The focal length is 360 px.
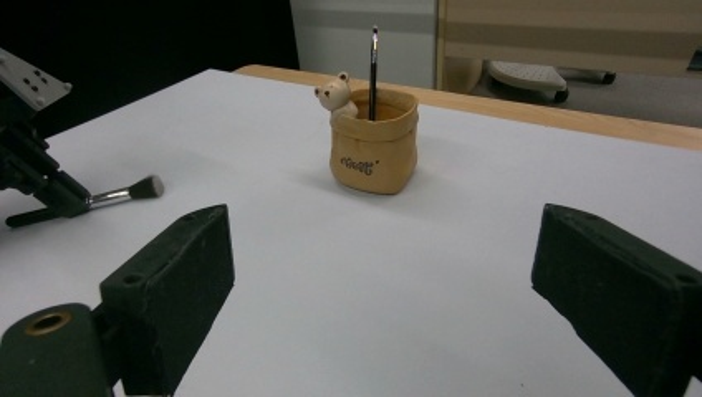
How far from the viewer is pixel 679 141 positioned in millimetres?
381

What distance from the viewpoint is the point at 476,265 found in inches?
10.25

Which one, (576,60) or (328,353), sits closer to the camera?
(328,353)

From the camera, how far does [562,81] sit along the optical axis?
1711 mm

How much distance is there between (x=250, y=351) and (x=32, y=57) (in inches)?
50.84

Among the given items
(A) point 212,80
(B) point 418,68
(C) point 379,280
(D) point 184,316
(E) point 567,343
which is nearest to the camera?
(D) point 184,316

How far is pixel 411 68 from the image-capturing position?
158.9 centimetres

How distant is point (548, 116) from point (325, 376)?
0.424 meters

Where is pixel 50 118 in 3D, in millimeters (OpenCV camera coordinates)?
(-935, -250, 1114)

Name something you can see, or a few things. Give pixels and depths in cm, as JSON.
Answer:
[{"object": "thin dark brush", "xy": [373, 70], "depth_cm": 33.7}, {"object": "pot", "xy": [373, 144], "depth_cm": 30.2}]

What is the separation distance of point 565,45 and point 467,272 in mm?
1365

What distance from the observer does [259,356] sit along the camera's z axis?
222 mm

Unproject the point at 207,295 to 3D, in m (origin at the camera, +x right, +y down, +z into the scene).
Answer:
(-0.032, 0.022, 0.080)

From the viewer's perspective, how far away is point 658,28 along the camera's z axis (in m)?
1.119

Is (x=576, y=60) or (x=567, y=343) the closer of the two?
(x=567, y=343)

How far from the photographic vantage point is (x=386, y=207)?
0.322m

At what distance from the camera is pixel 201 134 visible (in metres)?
0.479

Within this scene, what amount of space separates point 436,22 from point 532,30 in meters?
0.357
